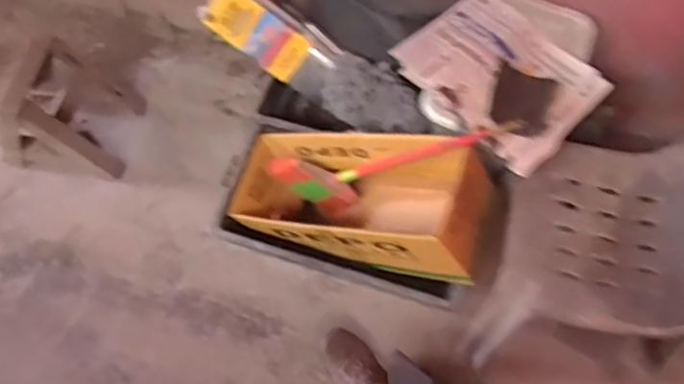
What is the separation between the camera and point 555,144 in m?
1.123

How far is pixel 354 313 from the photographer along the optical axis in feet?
4.760

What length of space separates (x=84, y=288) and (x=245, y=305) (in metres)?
0.384

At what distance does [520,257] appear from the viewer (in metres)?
1.100

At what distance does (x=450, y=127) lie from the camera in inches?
46.24

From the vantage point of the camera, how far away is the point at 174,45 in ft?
5.929

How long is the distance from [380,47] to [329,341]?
0.684 m

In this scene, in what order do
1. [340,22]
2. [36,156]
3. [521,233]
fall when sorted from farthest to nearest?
[36,156] → [340,22] → [521,233]

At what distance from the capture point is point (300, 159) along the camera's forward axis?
1346mm

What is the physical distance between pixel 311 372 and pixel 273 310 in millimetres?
172

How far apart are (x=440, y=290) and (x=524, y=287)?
0.201 m

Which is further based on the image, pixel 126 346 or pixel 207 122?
pixel 207 122

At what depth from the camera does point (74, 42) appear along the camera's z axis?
1.894 metres

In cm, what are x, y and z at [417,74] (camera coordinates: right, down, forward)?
(14.9, -23.2, 116.7)

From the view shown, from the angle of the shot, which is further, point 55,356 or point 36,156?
point 36,156

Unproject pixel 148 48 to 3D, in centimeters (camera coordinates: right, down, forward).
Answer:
(-59.9, -44.4, 182.7)

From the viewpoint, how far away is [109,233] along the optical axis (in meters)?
1.609

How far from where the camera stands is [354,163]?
52.39 inches

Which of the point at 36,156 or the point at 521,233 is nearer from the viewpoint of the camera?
the point at 521,233

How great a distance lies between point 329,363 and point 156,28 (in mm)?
1138

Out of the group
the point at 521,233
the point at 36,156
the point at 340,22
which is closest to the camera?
the point at 521,233

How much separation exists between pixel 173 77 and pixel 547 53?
1093 millimetres

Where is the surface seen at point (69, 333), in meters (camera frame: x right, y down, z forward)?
(-0.635, 0.330, 1.377)
